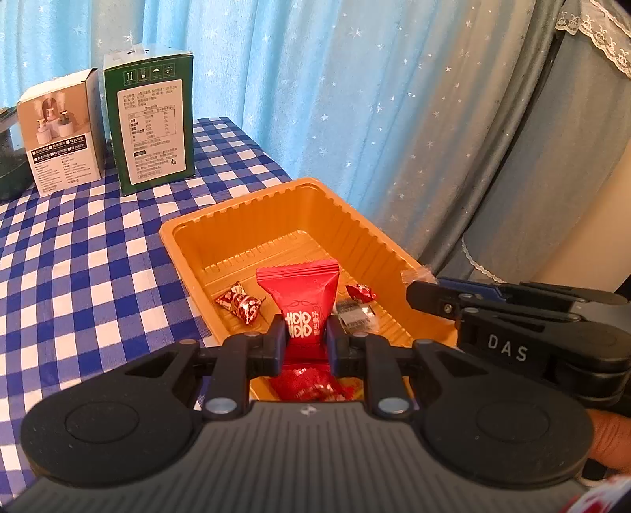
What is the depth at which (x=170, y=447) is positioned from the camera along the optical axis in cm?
4.3

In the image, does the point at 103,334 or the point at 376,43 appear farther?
the point at 376,43

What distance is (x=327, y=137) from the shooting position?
801mm

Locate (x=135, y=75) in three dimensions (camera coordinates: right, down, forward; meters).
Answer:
(-0.218, -0.220, 0.278)

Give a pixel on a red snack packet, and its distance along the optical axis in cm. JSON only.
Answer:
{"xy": [302, 300], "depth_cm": 15.0}

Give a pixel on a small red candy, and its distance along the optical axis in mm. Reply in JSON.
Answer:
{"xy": [361, 293], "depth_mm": 285}

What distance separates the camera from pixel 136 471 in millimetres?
35

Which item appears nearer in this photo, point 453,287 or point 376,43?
point 453,287

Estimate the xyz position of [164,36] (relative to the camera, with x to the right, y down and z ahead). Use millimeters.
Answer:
(-339, -506, 498)

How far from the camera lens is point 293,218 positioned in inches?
15.02

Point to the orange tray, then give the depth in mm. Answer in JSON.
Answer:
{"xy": [221, 221], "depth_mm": 312}

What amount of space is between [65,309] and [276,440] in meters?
0.33

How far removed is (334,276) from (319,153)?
74.4 cm

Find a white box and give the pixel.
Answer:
(61, 134)

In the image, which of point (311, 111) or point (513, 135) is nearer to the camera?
point (311, 111)

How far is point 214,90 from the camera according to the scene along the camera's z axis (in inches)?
23.47

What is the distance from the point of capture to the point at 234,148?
1.719 feet

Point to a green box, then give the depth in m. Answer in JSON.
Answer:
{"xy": [152, 122], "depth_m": 0.339}

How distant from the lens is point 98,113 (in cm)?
36.7

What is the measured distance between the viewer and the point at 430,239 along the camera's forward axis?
1.19 m

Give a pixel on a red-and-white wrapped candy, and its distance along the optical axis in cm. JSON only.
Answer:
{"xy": [239, 303], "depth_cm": 28.3}

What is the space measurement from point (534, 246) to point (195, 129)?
1136 millimetres

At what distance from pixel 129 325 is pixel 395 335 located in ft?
0.93
